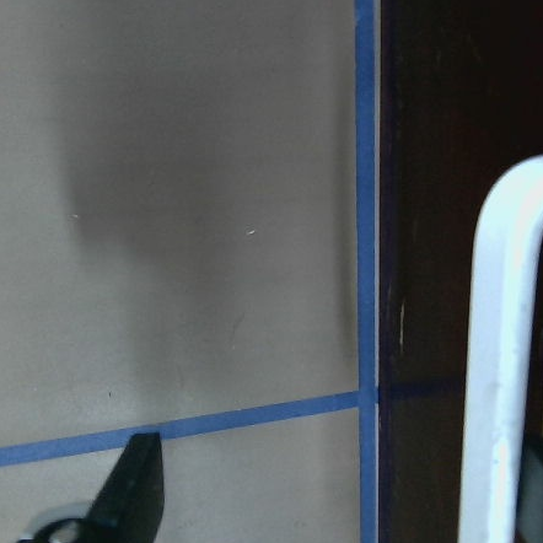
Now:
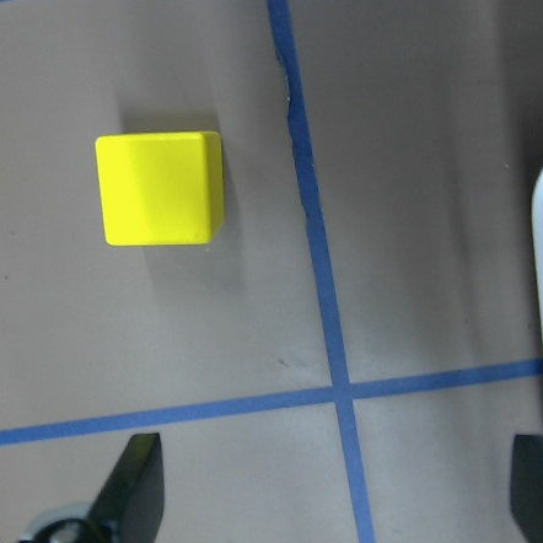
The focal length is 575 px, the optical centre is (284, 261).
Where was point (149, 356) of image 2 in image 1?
out of view
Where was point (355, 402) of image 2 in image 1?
out of view
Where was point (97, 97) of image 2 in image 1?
out of view
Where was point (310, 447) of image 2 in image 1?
out of view
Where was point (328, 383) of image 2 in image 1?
out of view
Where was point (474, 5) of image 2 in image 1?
[30, 25]
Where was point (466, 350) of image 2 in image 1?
[43, 424]
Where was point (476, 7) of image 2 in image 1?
[32, 28]
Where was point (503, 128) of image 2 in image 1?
[72, 171]
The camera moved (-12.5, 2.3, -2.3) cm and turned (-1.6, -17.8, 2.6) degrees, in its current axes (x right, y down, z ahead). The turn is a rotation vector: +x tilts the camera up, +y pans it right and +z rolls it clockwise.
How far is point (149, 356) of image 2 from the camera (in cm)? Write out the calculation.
Same point in image 1: out of view, so can't triangulate
Depth by eye ~ 33.5 cm
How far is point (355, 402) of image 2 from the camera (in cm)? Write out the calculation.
Same point in image 1: out of view, so can't triangulate
Depth by eye ~ 33.6 cm
